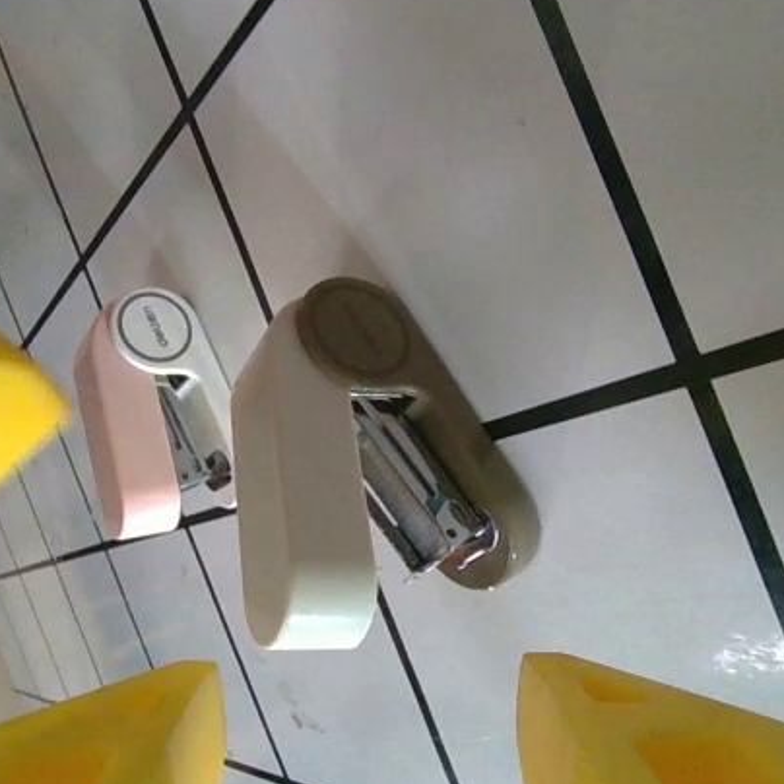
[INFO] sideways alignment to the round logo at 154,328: Left: 5.7 cm.
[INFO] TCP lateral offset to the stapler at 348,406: Left: 0.3 cm.
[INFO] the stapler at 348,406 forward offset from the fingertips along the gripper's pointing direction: 5.5 cm.
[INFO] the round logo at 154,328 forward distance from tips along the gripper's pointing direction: 13.1 cm.
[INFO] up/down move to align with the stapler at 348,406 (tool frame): Up: 1.3 cm.
